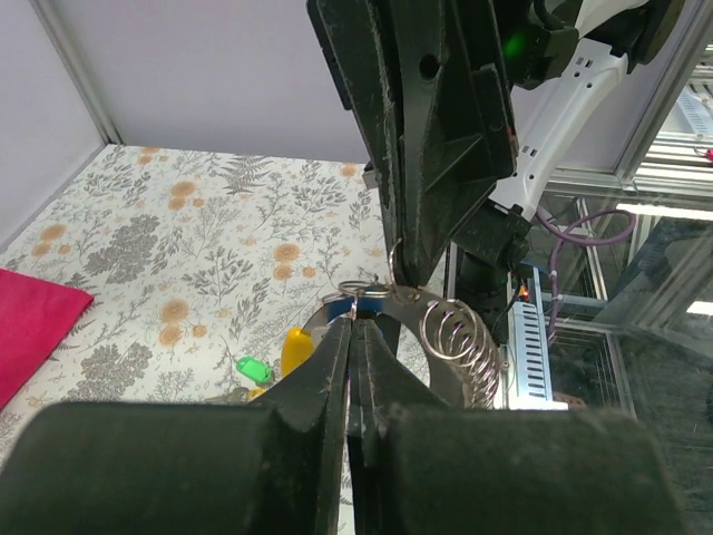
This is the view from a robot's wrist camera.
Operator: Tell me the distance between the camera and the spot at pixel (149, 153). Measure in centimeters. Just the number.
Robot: 86.4
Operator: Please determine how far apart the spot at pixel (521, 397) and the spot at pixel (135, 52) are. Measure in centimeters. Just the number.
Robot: 86.1
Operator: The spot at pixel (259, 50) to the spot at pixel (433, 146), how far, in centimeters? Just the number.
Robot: 69.0
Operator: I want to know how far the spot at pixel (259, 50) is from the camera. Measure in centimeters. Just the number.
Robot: 74.3
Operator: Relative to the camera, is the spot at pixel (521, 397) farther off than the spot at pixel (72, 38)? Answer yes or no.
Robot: no
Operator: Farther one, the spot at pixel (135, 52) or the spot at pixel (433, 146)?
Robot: spot at pixel (135, 52)
